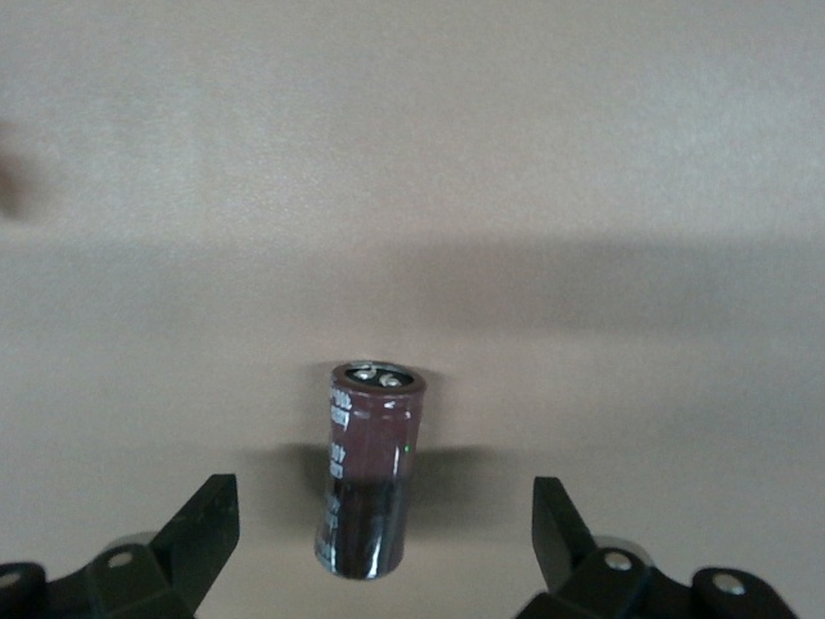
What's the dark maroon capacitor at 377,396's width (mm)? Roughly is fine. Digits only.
24
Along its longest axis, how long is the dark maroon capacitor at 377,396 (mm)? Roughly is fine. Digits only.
67
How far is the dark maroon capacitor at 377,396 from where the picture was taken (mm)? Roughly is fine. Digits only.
142
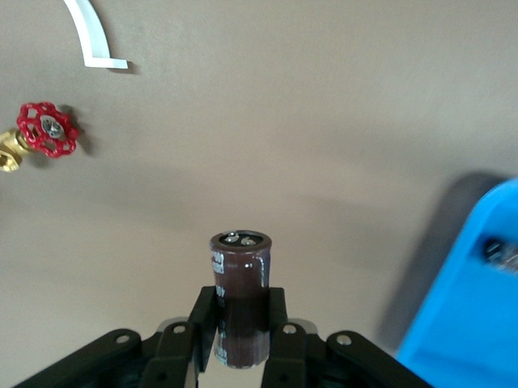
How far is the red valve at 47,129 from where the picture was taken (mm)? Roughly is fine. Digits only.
270
